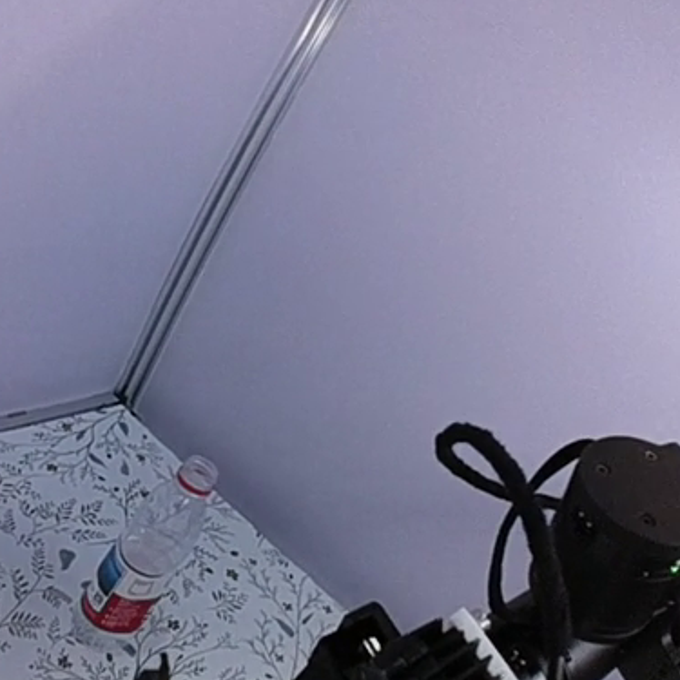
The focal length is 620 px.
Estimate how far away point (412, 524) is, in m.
0.779
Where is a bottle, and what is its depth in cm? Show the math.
Location: (164, 528)
Edge pixels: (126, 530), (179, 565)
Apparent span = sqrt((179 - 126)^2 + (565 - 530)^2) = 64 px
True span: about 5.3 cm
Depth = focal length * true span / apparent span = 620 * 5.3 / 64 = 51.3 cm
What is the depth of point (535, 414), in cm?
68.5
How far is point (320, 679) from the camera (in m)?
0.195
